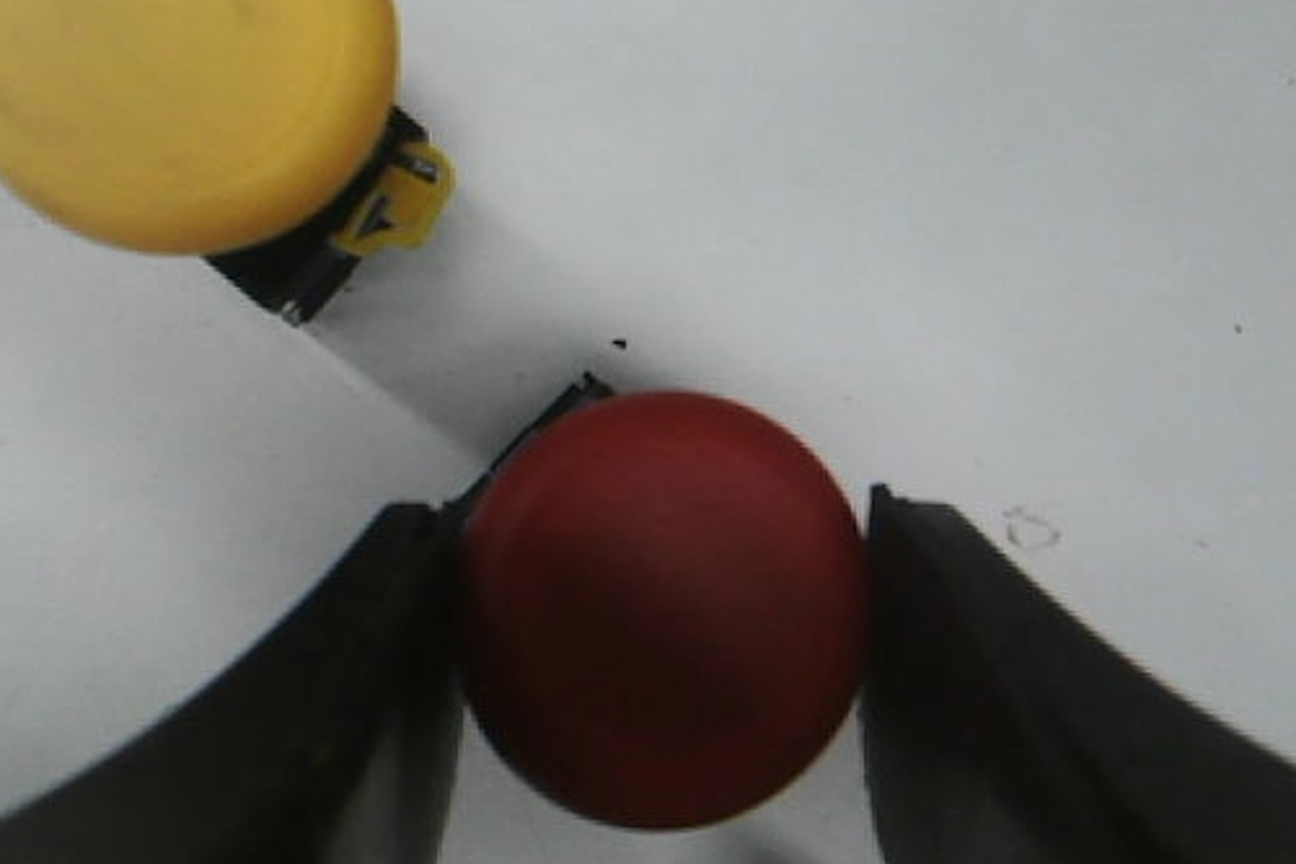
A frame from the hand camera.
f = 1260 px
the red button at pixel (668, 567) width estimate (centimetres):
3.6
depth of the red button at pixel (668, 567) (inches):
4.4
